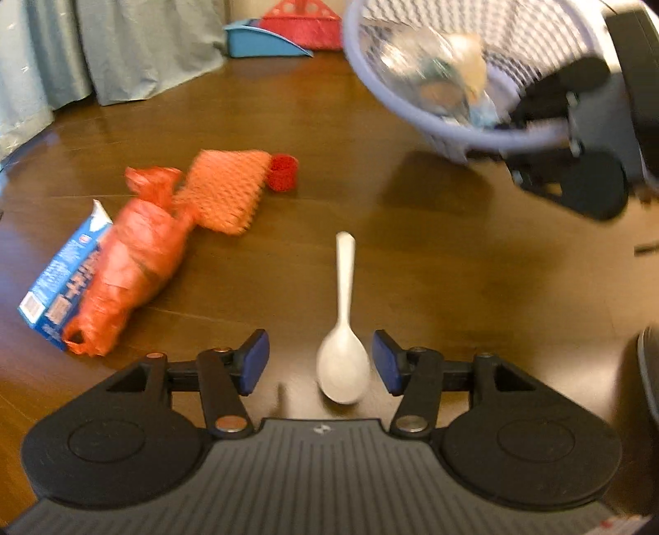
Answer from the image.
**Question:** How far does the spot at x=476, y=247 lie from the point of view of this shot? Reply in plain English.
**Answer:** The picture puts the spot at x=476, y=247 at a depth of 11.1 inches.

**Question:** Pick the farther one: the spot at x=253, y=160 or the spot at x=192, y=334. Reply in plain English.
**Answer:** Ranking the spot at x=253, y=160 and the spot at x=192, y=334 by depth, the farther comes out as the spot at x=253, y=160.

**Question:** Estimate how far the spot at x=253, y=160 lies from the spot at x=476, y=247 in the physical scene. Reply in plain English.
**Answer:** The spot at x=476, y=247 and the spot at x=253, y=160 are 9.3 inches apart.

